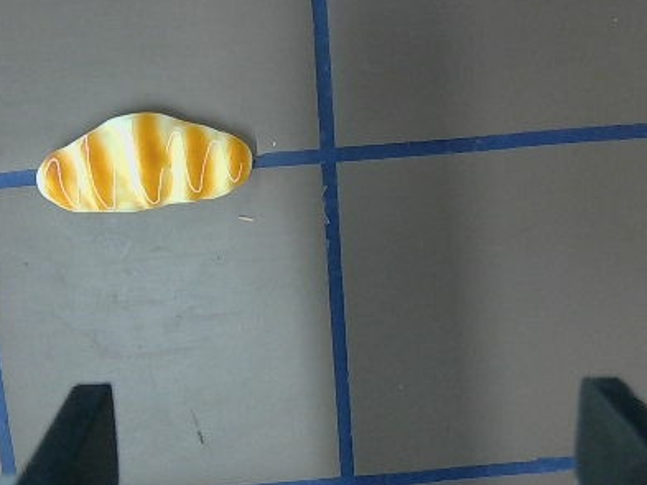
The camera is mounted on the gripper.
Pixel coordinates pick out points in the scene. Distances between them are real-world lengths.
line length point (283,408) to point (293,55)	9.5 inches.
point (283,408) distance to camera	21.2 inches.
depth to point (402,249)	20.4 inches.
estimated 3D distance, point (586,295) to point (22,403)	15.4 inches.
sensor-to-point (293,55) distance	19.0 inches.
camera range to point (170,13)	18.6 inches.
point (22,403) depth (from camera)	20.6 inches.
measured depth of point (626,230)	20.6 inches.
